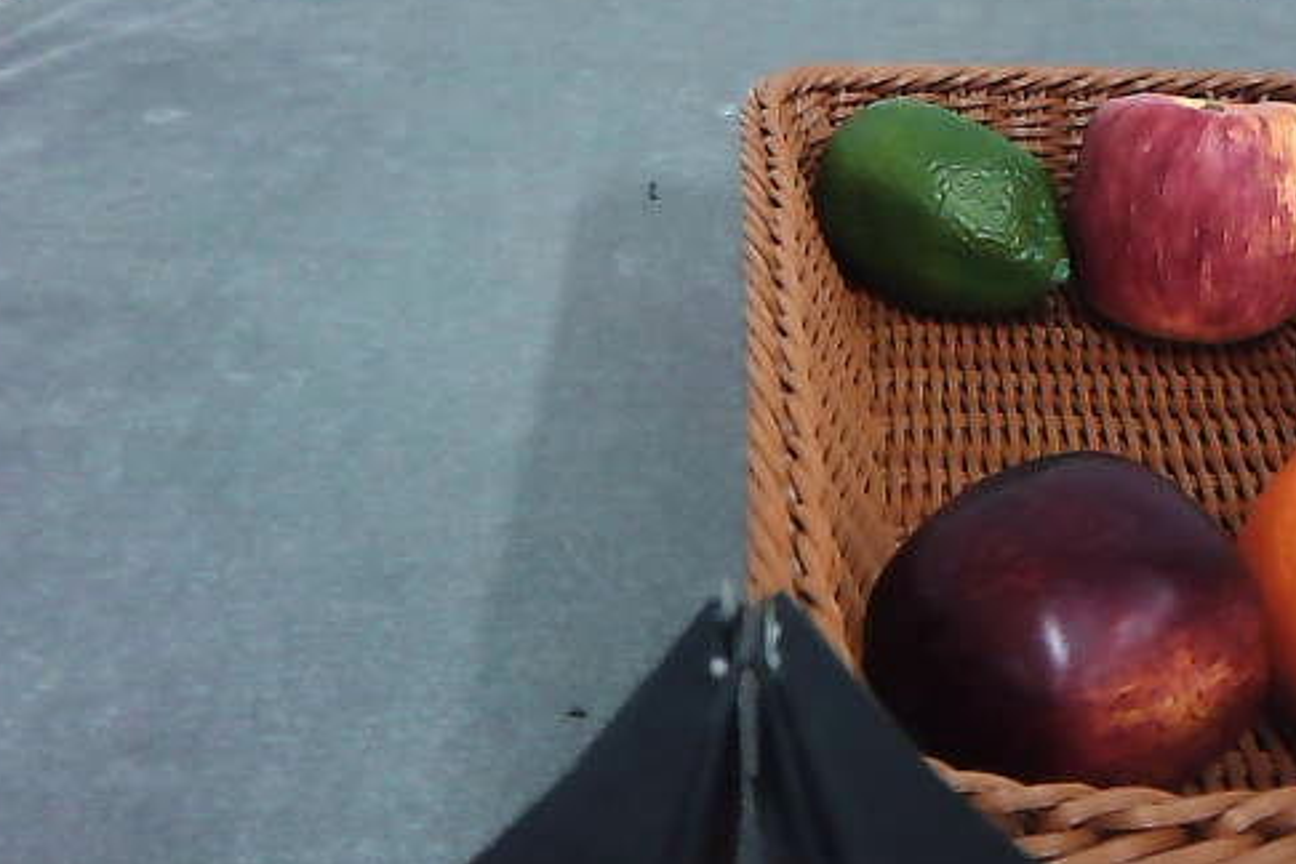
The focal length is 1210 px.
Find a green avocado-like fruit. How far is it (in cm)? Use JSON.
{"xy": [940, 209], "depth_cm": 34.6}
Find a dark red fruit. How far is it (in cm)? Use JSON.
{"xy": [1073, 620], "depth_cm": 19.6}
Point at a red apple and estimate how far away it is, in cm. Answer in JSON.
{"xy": [1204, 214], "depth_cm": 32.5}
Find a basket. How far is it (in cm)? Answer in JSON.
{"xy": [793, 398], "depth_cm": 24.5}
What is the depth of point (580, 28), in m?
0.627
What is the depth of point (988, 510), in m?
0.214
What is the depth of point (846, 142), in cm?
36.7
